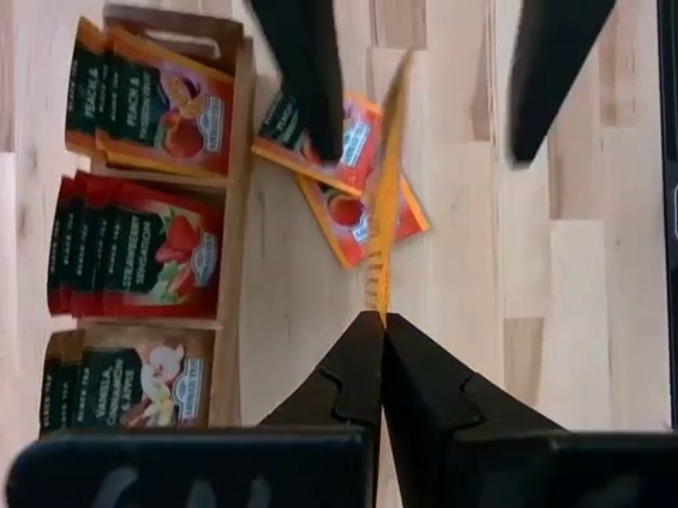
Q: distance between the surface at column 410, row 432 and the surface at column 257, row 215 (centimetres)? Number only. 23.8
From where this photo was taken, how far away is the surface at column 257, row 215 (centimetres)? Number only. 30.0
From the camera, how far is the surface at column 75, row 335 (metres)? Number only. 0.221
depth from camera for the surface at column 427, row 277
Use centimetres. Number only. 31.4
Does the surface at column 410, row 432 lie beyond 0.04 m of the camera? Yes
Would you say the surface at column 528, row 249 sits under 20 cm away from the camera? No
